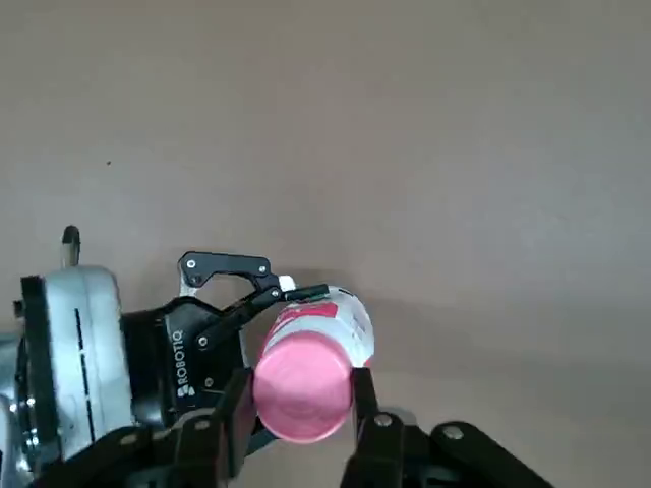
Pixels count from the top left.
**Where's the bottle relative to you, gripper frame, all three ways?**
right 0.2 inches, up 0.8 inches, back 0.2 inches

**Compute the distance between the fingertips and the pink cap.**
0.5 inches

